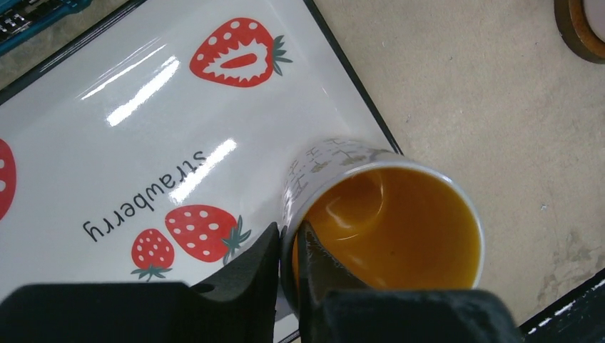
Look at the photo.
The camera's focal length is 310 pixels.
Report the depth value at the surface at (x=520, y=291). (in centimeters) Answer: 28.9cm
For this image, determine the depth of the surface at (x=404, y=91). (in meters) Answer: 0.236m
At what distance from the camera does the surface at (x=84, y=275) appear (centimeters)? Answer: 23.6cm
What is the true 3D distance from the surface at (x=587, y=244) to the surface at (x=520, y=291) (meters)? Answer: 0.076m
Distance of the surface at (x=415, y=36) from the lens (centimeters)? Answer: 22.8cm
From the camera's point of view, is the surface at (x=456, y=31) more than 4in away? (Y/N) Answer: Y
